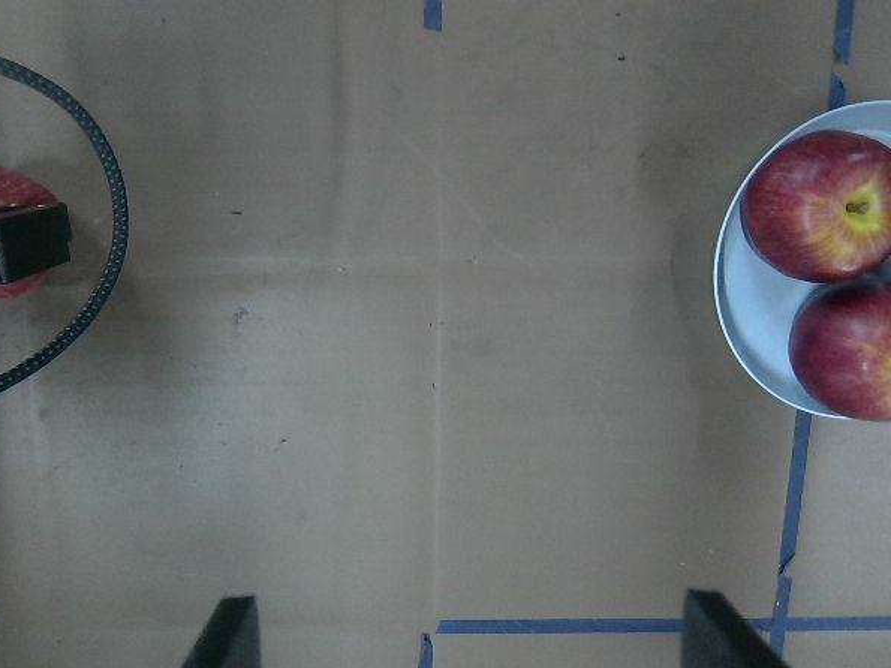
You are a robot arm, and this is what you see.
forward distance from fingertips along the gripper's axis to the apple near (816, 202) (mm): 198
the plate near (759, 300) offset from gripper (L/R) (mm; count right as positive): 191
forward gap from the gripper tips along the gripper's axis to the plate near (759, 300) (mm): 262
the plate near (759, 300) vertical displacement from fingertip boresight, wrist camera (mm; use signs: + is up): 68
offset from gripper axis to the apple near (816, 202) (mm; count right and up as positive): [185, 117]
